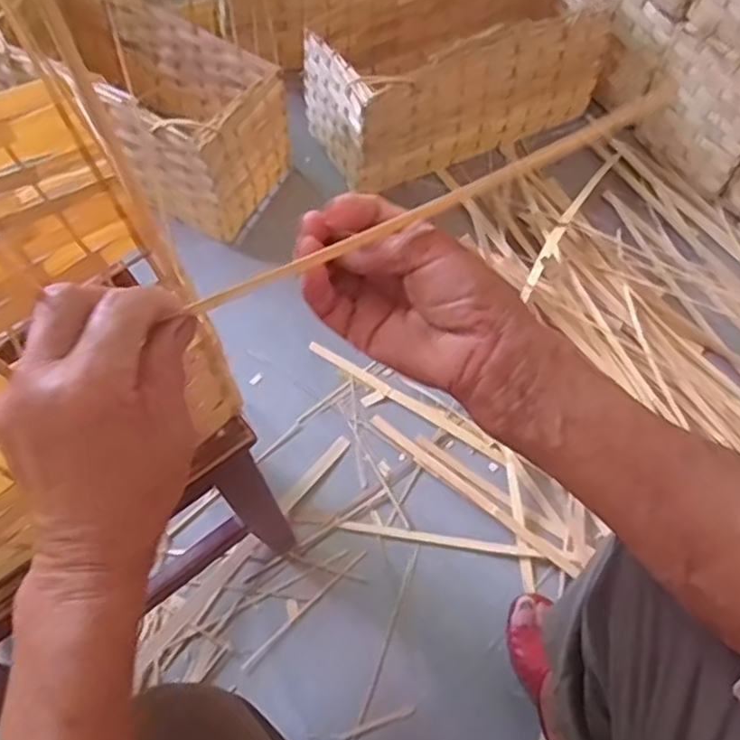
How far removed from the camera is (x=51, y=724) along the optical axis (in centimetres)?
27.4

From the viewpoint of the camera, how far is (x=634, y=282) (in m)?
0.997

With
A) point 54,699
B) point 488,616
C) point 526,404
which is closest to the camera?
point 54,699

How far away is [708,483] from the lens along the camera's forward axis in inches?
12.90

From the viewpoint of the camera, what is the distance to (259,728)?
17.43 inches

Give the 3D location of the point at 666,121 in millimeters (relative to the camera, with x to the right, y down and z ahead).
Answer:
(463, -389, 1100)

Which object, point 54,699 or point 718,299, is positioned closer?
point 54,699

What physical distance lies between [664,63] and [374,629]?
93.8cm

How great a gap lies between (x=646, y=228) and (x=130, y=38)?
87.7cm

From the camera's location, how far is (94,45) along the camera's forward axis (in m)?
1.201

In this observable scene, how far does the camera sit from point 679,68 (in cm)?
106.9

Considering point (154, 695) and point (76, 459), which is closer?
point (76, 459)

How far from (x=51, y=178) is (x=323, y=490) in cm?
52.7

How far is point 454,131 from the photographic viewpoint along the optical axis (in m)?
1.091

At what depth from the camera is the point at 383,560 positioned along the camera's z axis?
87.4cm

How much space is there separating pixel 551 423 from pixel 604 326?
66.4 cm

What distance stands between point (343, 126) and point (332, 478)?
510 mm

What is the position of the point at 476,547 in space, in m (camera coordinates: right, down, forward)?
(0.131, 0.217, 0.876)

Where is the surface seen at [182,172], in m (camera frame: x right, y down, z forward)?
(-0.261, -0.275, 0.979)

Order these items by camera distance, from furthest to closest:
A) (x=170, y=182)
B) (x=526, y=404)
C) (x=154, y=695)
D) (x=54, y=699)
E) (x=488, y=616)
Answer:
(x=170, y=182), (x=488, y=616), (x=154, y=695), (x=526, y=404), (x=54, y=699)

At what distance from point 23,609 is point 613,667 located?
0.330 metres

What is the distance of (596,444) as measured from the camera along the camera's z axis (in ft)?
1.111

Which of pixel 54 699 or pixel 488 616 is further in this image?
pixel 488 616
